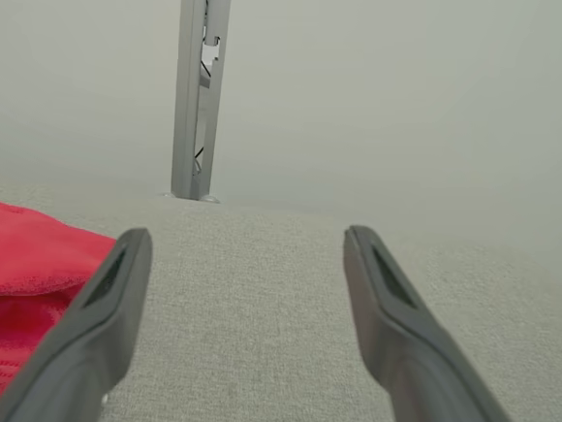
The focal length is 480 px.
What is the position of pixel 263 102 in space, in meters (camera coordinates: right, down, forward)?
(-0.030, -0.174, 0.757)

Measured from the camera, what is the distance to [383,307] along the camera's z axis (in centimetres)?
8.3

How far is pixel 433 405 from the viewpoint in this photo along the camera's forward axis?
0.226 ft

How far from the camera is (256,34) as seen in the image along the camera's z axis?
71.4 centimetres

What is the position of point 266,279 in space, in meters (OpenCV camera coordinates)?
(-0.012, 0.054, 0.377)

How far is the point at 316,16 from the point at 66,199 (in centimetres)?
45.6

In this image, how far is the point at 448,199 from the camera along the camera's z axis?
0.829m

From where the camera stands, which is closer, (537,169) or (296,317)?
(296,317)

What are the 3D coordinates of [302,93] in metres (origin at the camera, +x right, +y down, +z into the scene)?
(0.033, -0.185, 0.752)

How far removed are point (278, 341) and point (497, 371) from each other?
15.1 centimetres

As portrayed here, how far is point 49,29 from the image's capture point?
2.244 feet

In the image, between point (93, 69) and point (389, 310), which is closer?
point (389, 310)

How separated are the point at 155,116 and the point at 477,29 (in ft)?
1.653

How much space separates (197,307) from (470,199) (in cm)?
63.1

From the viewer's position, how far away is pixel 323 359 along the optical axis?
1.015 feet

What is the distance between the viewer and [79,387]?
0.222 feet

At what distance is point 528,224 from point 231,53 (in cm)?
58.0

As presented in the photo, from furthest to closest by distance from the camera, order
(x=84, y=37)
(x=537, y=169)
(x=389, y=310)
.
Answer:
1. (x=537, y=169)
2. (x=84, y=37)
3. (x=389, y=310)

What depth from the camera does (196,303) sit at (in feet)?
1.092

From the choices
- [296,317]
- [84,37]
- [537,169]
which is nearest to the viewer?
[296,317]

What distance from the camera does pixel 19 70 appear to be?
0.705m

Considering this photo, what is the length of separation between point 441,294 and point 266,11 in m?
0.490

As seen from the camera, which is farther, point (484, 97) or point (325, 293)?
point (484, 97)
